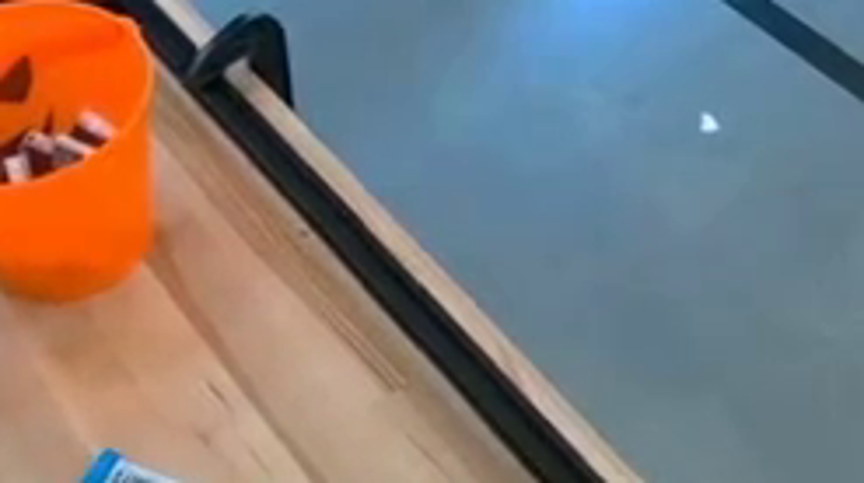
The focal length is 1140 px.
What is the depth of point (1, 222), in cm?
59.9
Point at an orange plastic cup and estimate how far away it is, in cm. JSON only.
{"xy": [40, 61], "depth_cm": 67.4}
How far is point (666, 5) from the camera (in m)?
2.107
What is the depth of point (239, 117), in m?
0.744
